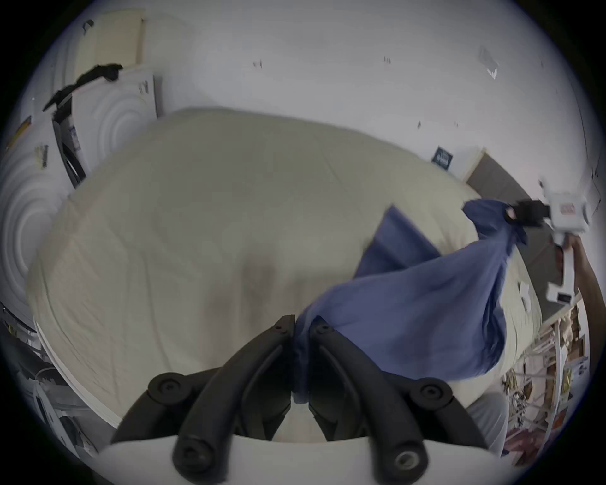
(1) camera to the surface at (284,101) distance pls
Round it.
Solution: I'd estimate 0.76 metres.
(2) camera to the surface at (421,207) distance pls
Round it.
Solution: I'd estimate 0.43 metres.
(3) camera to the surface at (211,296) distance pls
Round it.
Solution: I'd estimate 0.20 metres.
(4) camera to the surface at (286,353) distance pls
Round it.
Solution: I'd estimate 0.08 metres.
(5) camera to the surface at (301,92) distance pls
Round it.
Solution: I'd estimate 0.72 metres.
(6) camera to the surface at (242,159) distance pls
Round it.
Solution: I'd estimate 0.39 metres.
